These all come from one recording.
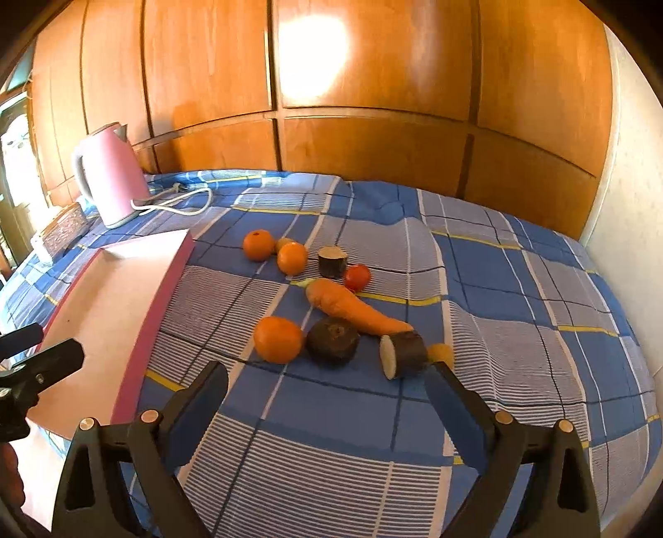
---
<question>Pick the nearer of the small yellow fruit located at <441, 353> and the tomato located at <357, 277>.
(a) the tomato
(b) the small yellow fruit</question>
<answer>(b)</answer>
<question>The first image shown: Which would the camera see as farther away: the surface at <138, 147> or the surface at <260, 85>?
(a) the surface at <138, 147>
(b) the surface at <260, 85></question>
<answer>(a)</answer>
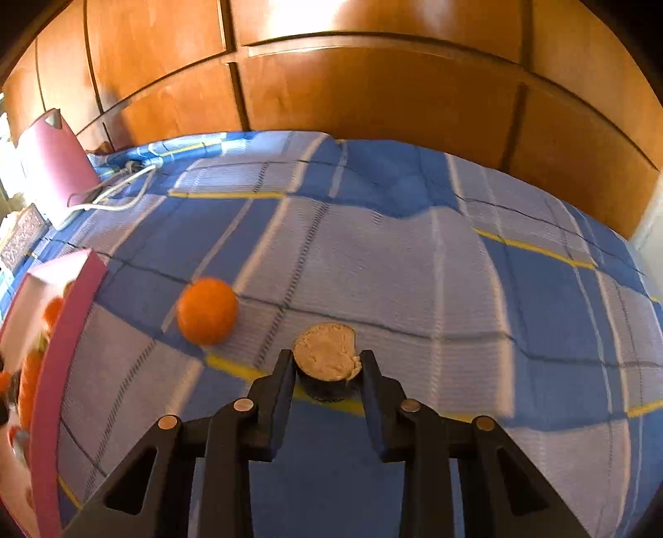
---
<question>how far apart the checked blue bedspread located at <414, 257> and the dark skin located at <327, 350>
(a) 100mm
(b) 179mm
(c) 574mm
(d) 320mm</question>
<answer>(a)</answer>
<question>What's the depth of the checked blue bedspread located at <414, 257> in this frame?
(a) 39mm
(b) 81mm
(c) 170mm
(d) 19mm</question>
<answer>(c)</answer>
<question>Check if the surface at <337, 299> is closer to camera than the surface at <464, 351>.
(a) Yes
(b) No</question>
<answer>(b)</answer>
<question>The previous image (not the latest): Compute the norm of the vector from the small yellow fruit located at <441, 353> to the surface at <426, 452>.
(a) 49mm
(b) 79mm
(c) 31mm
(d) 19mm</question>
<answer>(b)</answer>
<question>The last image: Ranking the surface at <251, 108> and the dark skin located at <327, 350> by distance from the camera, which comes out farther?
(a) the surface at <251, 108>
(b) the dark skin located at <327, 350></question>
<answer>(a)</answer>
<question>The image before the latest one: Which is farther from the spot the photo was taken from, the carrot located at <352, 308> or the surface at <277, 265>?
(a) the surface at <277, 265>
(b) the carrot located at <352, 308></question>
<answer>(a)</answer>
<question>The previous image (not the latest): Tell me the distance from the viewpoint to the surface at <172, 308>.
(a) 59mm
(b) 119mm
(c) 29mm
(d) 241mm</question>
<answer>(d)</answer>
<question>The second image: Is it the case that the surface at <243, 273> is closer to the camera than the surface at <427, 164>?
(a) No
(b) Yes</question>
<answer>(b)</answer>
